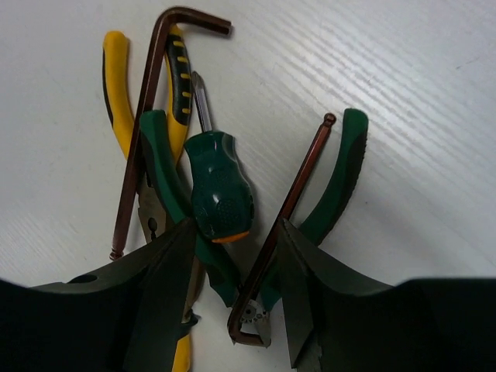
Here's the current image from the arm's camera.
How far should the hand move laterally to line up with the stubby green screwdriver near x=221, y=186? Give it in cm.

left by 0.7 centimetres

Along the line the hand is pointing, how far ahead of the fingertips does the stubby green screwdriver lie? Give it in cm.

roughly 1.7 centimetres

